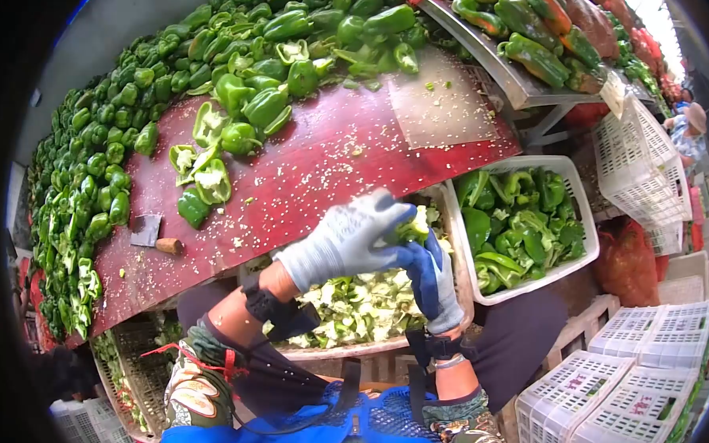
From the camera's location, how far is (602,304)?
564 millimetres

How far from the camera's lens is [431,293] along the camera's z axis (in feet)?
0.940

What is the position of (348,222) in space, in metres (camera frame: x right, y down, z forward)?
(-0.006, 0.001, 0.263)

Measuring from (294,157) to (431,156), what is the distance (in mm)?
286

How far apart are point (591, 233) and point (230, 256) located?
100.3 centimetres

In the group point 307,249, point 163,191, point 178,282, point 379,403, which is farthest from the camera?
point 163,191

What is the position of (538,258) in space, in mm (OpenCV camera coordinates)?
(501, 96, 523)

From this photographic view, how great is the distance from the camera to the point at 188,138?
533 millimetres

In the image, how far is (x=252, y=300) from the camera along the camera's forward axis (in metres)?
0.233

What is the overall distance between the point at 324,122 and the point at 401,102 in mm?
184

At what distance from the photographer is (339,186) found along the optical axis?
18.50 inches

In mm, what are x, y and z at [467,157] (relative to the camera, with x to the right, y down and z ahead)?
(244, -145, 482)

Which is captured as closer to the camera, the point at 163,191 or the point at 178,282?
the point at 178,282

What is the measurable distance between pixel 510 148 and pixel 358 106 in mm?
382

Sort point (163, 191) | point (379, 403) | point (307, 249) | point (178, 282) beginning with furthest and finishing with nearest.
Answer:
point (163, 191) → point (178, 282) → point (379, 403) → point (307, 249)

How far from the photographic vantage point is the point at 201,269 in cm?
43.9

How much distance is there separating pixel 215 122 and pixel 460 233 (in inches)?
24.88

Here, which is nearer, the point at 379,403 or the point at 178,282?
the point at 379,403

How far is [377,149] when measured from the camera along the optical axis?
486 mm

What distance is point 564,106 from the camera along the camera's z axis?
420mm

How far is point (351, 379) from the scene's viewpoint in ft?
1.250

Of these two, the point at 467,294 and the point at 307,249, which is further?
the point at 467,294

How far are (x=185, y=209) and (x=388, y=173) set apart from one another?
437 mm
